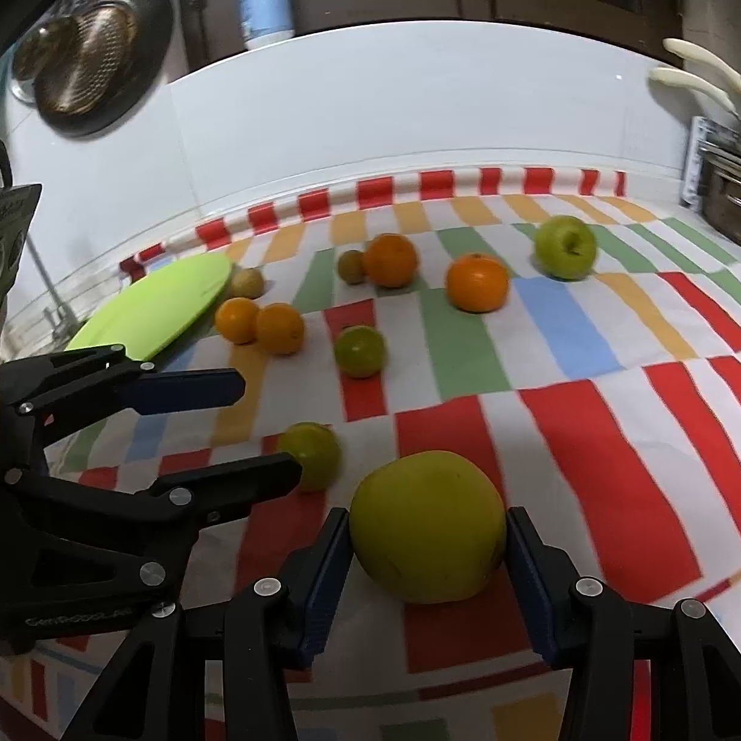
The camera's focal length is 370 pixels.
Input: If this scene were split into depth-ordered layers for compositing, would the layer for the larger yellow-green fruit near (426,521) sit below the layer for the green apple near (564,241)?
Output: no
Input: A person faces the camera. To push the green apple near (564,241) toward the larger yellow-green fruit near (426,521), which way should they slide it, their right or left?
Output: right
Input: If the rule is 'grab the larger yellow-green fruit near (426,521) unless it is closer to the camera than the green apple near (564,241)', should the larger yellow-green fruit near (426,521) be grabbed?
Output: no
Input: For the green apple near (564,241) to be deleted by the crop, which half of the frame should be trimmed off, right or left?
Output: right
